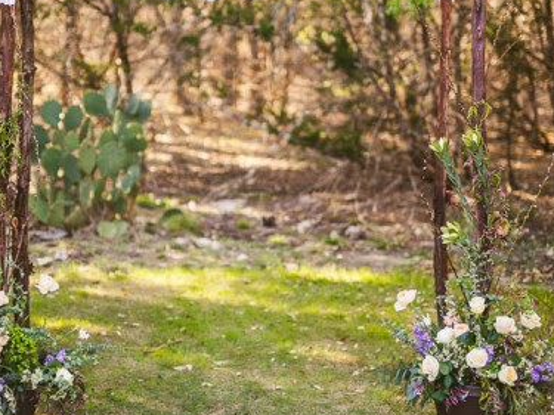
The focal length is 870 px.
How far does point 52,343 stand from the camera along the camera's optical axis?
403cm

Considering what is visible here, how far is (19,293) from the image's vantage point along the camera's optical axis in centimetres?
411

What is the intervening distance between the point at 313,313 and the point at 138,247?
231 centimetres

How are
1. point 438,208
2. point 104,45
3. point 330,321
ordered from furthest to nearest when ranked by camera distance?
1. point 104,45
2. point 330,321
3. point 438,208

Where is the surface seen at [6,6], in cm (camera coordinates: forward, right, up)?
(388, -122, 91)

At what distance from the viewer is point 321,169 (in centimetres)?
1178

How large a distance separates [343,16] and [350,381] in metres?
5.67

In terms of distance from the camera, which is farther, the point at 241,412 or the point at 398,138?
the point at 398,138

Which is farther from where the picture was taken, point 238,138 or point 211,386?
point 238,138

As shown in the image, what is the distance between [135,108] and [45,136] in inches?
42.1

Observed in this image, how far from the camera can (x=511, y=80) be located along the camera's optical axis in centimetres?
1073

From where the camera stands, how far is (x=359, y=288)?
7175mm

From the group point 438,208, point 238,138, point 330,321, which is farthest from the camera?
point 238,138

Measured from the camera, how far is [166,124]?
515 inches

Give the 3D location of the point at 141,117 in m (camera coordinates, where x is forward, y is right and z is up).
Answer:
(8.91, -1.40, 0.93)

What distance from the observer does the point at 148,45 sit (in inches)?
457

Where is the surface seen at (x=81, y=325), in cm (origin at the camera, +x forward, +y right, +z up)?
(597, -134, -81)

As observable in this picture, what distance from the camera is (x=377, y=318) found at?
6.44 m

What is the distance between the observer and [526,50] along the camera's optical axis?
34.0ft

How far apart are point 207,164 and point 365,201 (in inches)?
110

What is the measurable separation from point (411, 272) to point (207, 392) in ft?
9.96

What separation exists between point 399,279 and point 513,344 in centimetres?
330

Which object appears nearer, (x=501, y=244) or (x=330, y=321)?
(x=501, y=244)
